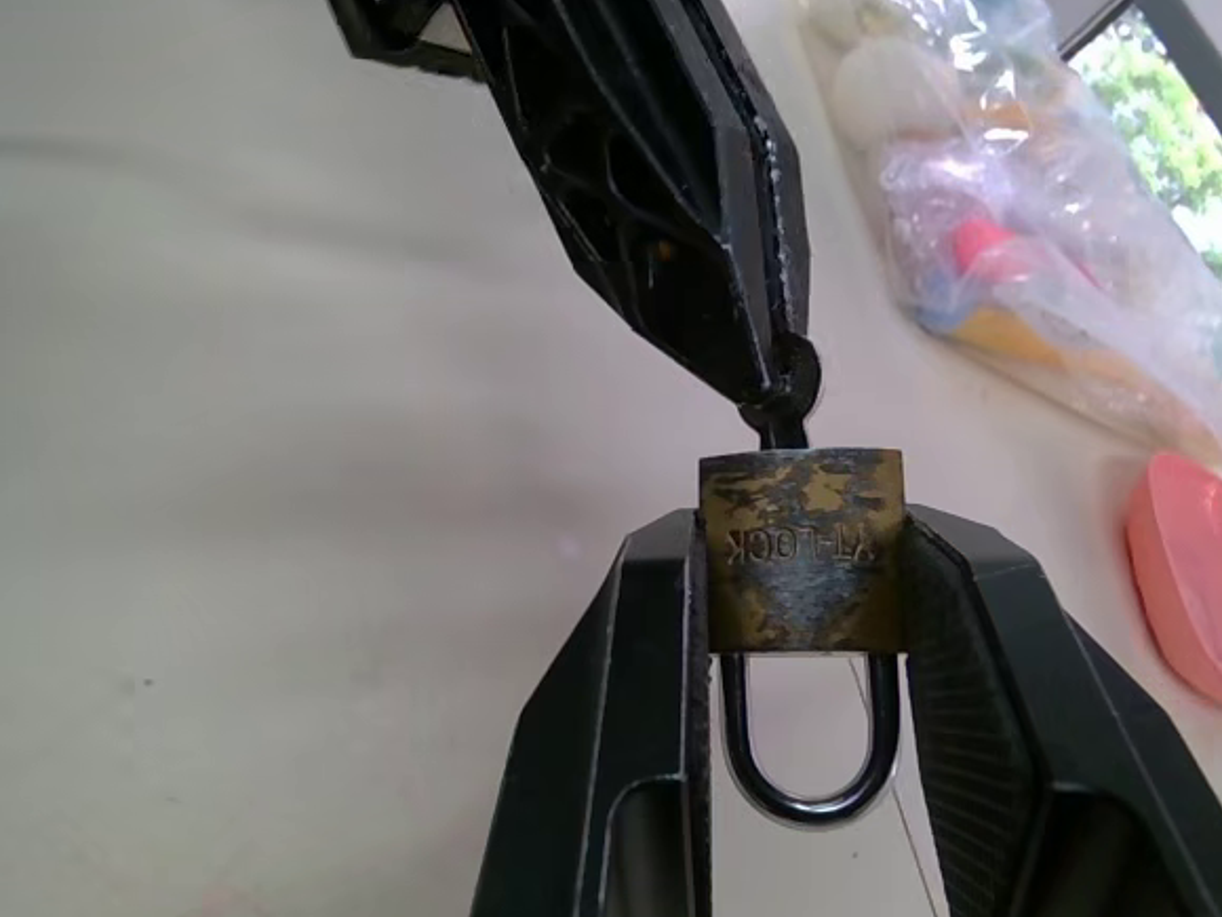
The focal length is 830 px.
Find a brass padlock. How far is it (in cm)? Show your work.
Position in the image: (801, 547)
Endpoints: (799, 651), (802, 451)
Size in the image = sqrt((802 - 799)**2 + (651 - 451)**2) = 200 px
True size ~ 2.3 cm
Distance from the camera = focal length * true size / size in the image = 830 * 2.3 / 200 = 9.5 cm
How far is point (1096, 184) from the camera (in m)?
0.49
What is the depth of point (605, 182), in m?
0.10
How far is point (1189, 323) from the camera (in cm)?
46.7
